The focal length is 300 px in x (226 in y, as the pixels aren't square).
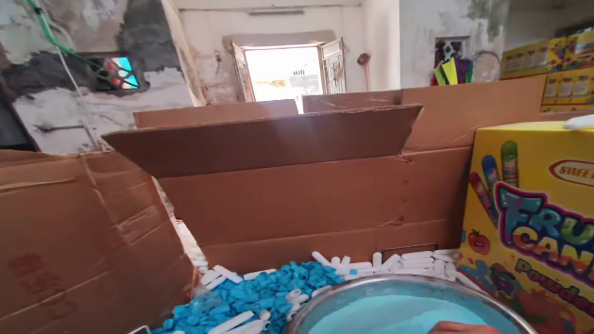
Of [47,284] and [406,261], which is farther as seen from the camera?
[406,261]

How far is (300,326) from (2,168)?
515mm

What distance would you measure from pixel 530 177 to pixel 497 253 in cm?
21.6

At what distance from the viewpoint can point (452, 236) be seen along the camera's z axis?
727mm

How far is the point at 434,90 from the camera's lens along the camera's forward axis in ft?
1.850

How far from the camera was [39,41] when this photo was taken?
2.737m

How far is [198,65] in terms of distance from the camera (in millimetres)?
3849

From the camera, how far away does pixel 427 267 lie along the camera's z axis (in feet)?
2.250

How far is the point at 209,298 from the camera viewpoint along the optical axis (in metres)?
0.606

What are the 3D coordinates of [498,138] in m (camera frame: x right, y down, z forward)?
(0.363, -0.066, 0.517)

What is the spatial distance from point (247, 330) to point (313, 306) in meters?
0.133

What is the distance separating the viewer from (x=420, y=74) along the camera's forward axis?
10.228ft

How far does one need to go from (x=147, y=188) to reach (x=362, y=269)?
560 millimetres

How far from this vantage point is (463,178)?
636mm

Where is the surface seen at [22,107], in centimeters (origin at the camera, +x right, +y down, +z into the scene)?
(-250.1, -67.7, 316.1)

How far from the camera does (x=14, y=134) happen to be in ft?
12.928

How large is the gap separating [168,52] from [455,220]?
3.071 m

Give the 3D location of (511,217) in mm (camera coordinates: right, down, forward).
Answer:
(386, 120, 485)

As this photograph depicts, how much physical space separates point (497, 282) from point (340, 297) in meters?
0.327
